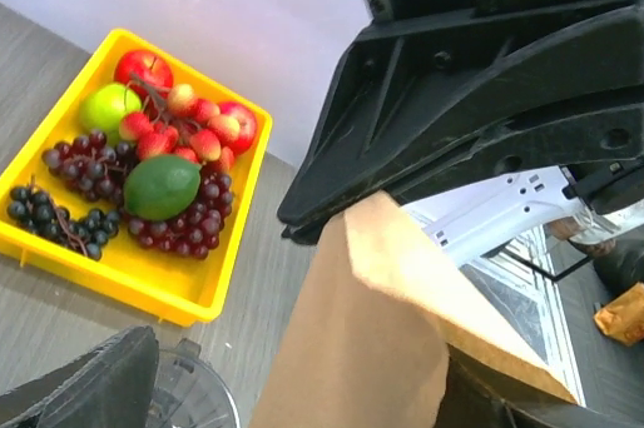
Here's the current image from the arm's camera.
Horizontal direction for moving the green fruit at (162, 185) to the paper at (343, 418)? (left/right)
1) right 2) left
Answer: 1
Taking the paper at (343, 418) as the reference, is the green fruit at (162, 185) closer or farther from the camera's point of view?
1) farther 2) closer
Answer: 1
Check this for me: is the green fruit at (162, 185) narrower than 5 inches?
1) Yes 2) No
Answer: 1
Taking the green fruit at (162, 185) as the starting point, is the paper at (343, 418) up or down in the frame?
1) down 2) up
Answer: 1
